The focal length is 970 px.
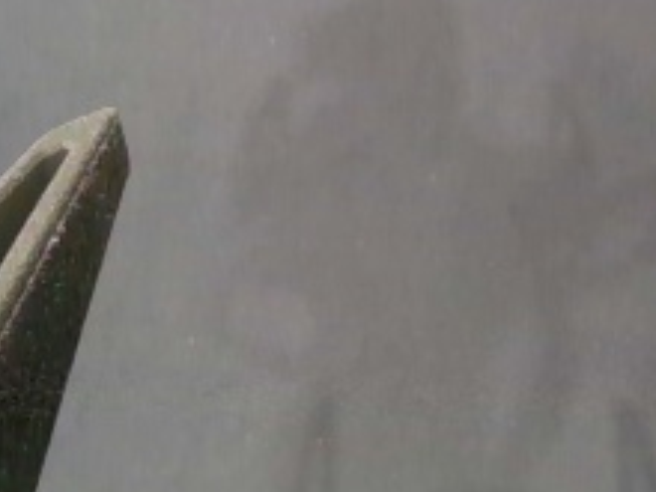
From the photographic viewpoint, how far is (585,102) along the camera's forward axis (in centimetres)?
35.7

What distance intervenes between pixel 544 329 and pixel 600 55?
4.23 inches

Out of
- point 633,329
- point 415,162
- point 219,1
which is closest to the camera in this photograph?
point 633,329

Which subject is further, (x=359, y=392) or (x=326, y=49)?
(x=326, y=49)

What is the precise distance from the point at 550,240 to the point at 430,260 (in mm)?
44

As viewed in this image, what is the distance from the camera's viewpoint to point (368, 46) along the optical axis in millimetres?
373

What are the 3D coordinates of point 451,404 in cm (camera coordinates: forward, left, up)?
(34.2, -4.4, -5.5)

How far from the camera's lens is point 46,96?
1.262 feet

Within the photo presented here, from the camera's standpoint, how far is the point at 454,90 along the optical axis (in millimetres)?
364

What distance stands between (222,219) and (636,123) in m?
0.16

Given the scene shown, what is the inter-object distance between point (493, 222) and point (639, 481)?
4.06 inches

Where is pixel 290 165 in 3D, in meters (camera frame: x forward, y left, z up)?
(0.367, 0.013, 0.031)

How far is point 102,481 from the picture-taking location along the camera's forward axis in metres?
0.35

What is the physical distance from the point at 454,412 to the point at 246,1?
0.18 meters

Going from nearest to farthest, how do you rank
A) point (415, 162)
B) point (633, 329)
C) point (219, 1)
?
point (633, 329), point (415, 162), point (219, 1)

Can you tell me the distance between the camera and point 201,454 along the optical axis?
35.1cm

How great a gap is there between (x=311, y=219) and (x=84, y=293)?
0.25 m

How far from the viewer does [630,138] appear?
35.1 centimetres

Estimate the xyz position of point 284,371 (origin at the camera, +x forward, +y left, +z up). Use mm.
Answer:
(352, 14, -44)

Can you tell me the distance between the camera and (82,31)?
0.39 m

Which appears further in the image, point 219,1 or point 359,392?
point 219,1

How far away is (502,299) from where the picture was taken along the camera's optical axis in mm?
347

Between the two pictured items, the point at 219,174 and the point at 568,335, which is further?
the point at 219,174
